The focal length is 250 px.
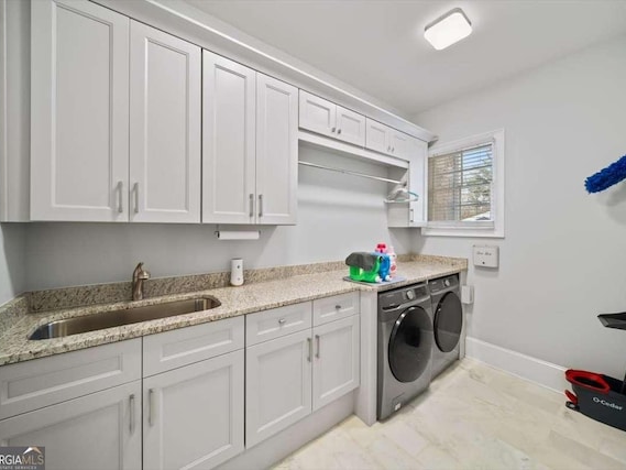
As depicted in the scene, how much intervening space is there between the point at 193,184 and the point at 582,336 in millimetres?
3027

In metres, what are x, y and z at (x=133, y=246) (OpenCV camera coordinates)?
(-1.07, 0.07, 1.58)

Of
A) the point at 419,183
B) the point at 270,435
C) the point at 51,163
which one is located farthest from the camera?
the point at 419,183

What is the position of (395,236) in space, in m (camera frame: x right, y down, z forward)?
(1.02, 0.02, 3.01)

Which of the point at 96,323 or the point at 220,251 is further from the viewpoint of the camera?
the point at 220,251

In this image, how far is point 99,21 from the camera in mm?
1238

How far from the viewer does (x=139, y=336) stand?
3.49ft

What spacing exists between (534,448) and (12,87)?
126 inches

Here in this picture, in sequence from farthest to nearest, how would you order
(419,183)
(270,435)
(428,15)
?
(419,183), (428,15), (270,435)

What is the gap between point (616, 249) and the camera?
5.60 ft

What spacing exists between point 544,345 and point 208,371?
2628mm

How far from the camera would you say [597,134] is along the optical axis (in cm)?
178

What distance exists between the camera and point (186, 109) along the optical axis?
57.0 inches

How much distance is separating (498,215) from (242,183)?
7.64 ft

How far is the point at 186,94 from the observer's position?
4.74 feet

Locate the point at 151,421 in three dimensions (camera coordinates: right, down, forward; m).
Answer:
(-0.67, 0.78, 1.09)

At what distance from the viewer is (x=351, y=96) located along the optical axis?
2.04m

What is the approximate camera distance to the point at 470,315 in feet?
8.28

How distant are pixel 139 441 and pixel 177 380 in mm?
246

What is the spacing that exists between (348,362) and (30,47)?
89.1 inches

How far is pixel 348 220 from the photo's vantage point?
2.59 m

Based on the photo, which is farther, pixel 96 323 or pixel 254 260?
pixel 254 260

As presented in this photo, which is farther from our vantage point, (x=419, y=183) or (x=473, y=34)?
(x=419, y=183)
